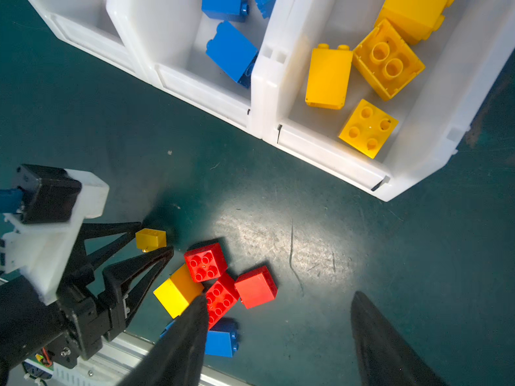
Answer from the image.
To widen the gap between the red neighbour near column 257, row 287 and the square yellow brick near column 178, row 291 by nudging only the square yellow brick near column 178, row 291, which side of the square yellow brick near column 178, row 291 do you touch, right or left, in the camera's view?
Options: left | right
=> right
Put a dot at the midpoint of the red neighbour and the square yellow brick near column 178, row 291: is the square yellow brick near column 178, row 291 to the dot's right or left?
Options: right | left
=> left
